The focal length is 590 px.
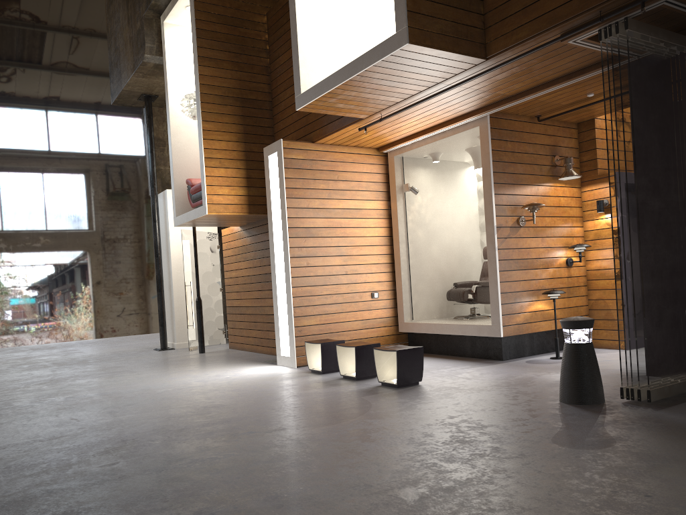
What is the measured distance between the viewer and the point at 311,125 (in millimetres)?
8222

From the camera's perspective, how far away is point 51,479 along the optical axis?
12.0 feet

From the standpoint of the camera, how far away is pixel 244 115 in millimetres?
8958

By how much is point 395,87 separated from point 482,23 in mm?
1041

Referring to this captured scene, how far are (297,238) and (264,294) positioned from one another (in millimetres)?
2072

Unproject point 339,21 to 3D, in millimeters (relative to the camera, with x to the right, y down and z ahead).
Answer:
(-42, -3057, 6840)

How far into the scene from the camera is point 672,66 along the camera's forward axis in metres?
4.89

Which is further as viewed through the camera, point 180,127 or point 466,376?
point 180,127

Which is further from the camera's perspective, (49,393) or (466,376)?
(49,393)

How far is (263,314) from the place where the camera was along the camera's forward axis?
32.5 feet

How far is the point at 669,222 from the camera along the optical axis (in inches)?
189

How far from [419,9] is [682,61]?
88.9 inches

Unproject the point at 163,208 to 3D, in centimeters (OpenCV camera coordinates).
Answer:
(-366, -160, 1213)

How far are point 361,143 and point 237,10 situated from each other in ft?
9.43

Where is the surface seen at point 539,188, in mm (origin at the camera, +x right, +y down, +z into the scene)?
(2532, -1266, 7640)

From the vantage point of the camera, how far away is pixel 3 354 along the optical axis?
13324mm

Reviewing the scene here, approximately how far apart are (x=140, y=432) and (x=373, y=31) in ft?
17.1

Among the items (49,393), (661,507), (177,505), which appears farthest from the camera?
(49,393)

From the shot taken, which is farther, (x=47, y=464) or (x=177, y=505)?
(x=47, y=464)

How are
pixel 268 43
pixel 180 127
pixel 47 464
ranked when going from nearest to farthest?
pixel 47 464 → pixel 268 43 → pixel 180 127

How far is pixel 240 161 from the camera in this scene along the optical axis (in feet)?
29.2

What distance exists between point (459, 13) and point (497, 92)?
1354 mm

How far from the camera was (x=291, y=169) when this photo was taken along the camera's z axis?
803cm
